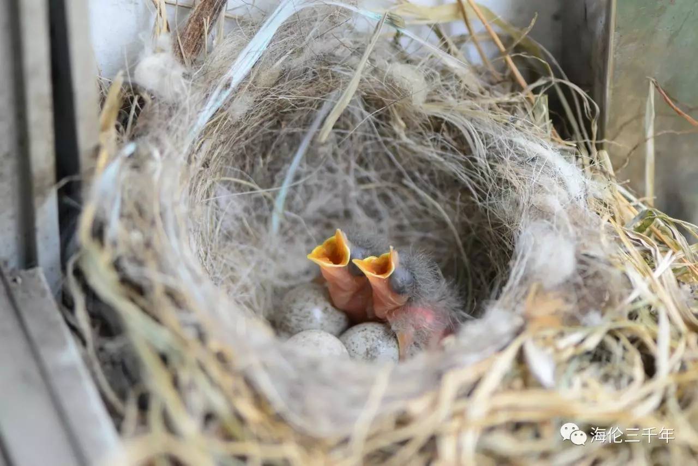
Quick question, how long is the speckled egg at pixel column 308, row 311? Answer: approximately 1.8 cm
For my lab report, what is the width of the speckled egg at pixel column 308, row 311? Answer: approximately 1.2 cm
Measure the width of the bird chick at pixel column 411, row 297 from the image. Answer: approximately 1.9 cm
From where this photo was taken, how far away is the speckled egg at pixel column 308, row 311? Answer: approximately 24.2 cm
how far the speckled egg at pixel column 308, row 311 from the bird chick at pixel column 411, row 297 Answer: approximately 2.7 cm
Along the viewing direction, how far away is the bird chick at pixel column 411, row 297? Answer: approximately 23.7 cm
